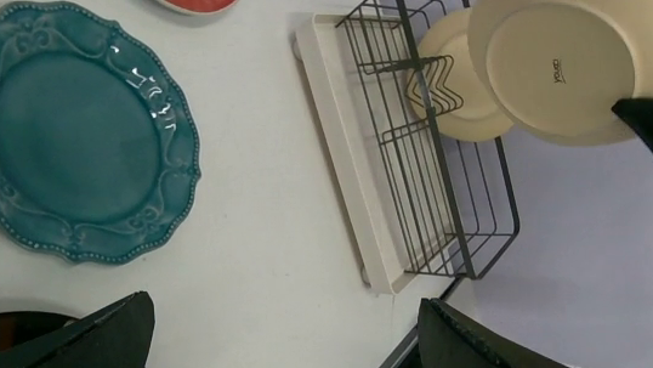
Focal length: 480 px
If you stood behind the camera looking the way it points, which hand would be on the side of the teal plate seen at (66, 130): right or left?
Left
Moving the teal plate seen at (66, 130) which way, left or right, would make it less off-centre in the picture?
Right
